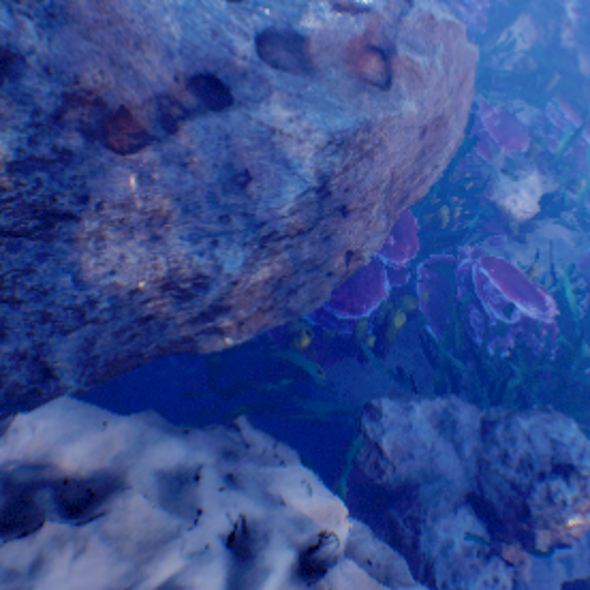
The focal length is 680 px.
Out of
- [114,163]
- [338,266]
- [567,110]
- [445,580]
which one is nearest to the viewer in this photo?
[114,163]

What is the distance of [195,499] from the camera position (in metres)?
2.61

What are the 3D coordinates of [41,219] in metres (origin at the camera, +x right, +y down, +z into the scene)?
(-1.27, -0.42, 3.75)

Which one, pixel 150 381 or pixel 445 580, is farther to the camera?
pixel 150 381

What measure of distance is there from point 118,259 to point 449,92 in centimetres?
357

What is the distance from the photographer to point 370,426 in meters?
5.27

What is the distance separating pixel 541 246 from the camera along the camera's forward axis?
29.0 ft

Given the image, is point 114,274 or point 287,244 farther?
point 287,244

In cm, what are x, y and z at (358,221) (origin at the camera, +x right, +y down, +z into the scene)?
(52, -60, 537)

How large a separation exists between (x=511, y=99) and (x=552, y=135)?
0.88 metres

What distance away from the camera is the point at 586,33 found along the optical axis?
9.88 meters

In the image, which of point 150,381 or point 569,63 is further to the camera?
point 569,63

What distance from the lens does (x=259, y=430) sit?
355 cm

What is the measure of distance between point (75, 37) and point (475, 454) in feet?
12.7

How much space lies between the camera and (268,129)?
4634 mm

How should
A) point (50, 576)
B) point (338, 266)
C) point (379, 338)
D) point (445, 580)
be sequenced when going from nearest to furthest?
point (50, 576) < point (445, 580) < point (338, 266) < point (379, 338)

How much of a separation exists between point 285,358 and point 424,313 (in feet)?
5.77

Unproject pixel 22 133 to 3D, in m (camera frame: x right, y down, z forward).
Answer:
(-1.32, -0.83, 3.58)

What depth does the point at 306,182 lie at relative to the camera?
472 centimetres

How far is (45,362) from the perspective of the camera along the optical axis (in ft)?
12.9

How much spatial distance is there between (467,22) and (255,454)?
28.9 feet

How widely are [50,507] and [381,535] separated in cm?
311

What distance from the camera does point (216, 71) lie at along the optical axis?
15.0ft
